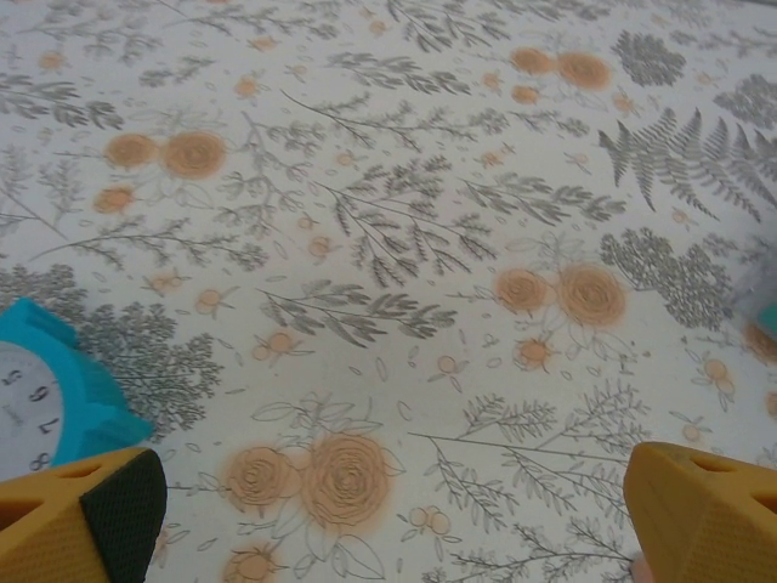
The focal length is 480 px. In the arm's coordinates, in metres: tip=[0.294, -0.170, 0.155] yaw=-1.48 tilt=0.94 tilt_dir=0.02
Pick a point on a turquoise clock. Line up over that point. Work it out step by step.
Turquoise clock: at (55, 389)
Spot straight below the gripper: (364, 516)
Offset right in the picture ≈ -0.140 m
Offset up in the picture ≈ 0.050 m
Picture right, in the arm's axes = (cos(yaw), sin(yaw)) = (cos(-1.48), sin(-1.48)) = (0.091, -0.996)
Picture up, in the arm's axes = (-sin(yaw), cos(yaw)) = (0.996, 0.091)
Move = offset right × picture right + offset up × picture up = -0.140 × (0.091, -0.996) + 0.050 × (0.996, 0.091) = (0.037, 0.144) m
New position = tip + move = (0.294, -0.170) + (0.037, 0.144) = (0.331, -0.026) m
Distance to move = √(0.037² + 0.144²) = 0.149 m
Lined up before the move (within 0.02 m)? 0.149 ≥ 0.02, so no
